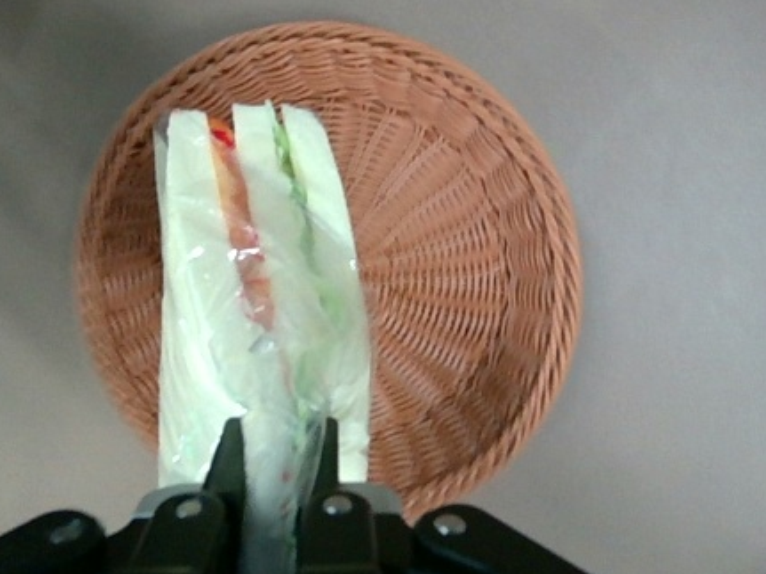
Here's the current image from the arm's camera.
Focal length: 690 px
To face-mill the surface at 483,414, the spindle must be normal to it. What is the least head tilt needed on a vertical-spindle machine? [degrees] 58 deg
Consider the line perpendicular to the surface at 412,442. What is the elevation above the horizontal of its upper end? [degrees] 41 deg
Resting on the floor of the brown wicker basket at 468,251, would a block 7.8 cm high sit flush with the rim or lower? No
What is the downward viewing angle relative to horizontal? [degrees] 74 deg
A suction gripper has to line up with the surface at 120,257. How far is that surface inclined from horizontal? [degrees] 58 deg
